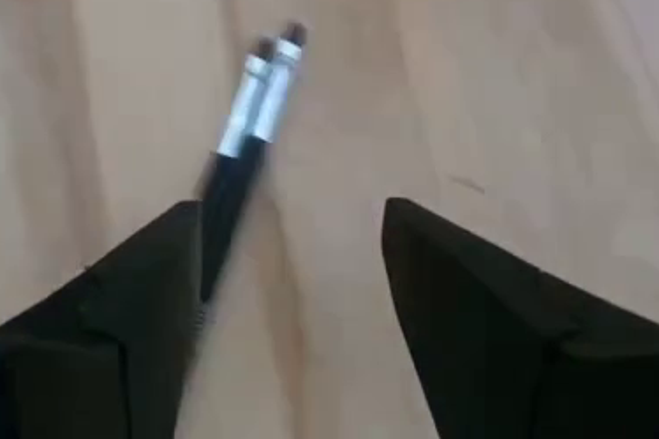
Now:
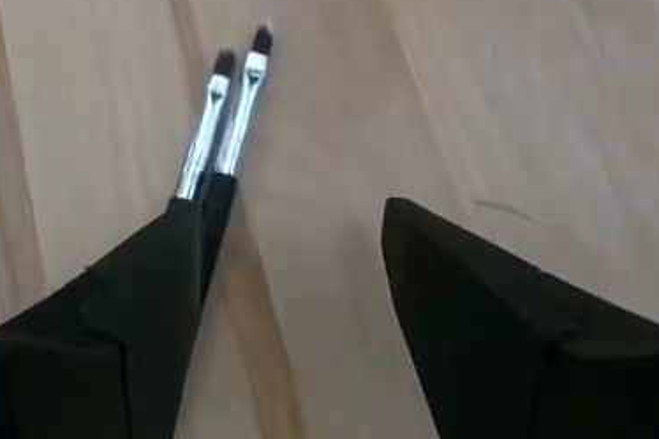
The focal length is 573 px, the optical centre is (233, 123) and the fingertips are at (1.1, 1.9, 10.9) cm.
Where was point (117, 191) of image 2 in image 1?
[171, 143]
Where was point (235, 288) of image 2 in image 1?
[260, 241]
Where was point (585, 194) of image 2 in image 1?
[528, 174]
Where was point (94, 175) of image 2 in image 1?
[151, 129]
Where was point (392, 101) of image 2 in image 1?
[392, 92]
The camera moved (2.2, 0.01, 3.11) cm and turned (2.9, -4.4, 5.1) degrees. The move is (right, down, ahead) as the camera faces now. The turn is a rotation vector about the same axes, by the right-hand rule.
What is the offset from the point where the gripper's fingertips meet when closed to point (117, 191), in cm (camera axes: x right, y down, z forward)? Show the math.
Match in image 1: (171, 143)
Lens distortion: small
Without the rotation = (171, 143) rotated by (-2.9, 4.4, -5.1) degrees = (218, 175)
Parallax in x = 218 - 117 = 101 px
Pixels from centre = 218 - 233 = -15 px
Depth = (focal length * move right - pixels from centre * move ahead) / parallax = (573 * 2.2 - (-15) * 3.11) / 101 = (1260.6 - (-46.65)) / 101 = 1307.25 / 101 = 12.9 cm
Right of the camera = (x - centre x) * depth / focal length = (117 - 233) * 12.9 / 573 = -2.6 cm
Down from the camera = (y - centre y) * depth / focal length = (191 - 123) * 12.9 / 573 = 1.5 cm
From the fingertips = (right, down, depth) - fingertips = (-2.6, 1.5, 12.9) - (1.1, 1.9, 10.9) = (-3.7, -0.4, 2.0) cm
Between the fingers? no
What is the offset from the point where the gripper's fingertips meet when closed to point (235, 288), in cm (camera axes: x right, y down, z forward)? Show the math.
Match in image 1: (260, 241)
Lens distortion: small
Without the rotation = (260, 241) rotated by (-2.9, 4.4, -5.1) degrees = (317, 268)
Parallax in x = 317 - 235 = 82 px
Pixels from centre = 317 - 233 = 84 px
Depth = (focal length * move right - pixels from centre * move ahead) / parallax = (573 * 2.2 - 84 * 3.11) / 82 = (1260.6 - 261.24) / 82 = 999.36 / 82 = 12.2 cm
Right of the camera = (x - centre x) * depth / focal length = (235 - 233) * 12.2 / 573 = 0.0 cm
Down from the camera = (y - centre y) * depth / focal length = (288 - 123) * 12.2 / 573 = 3.5 cm
From the fingertips = (right, down, depth) - fingertips = (0.0, 3.5, 12.2) - (1.1, 1.9, 10.9) = (-1.1, 1.6, 1.3) cm
Between the fingers? no
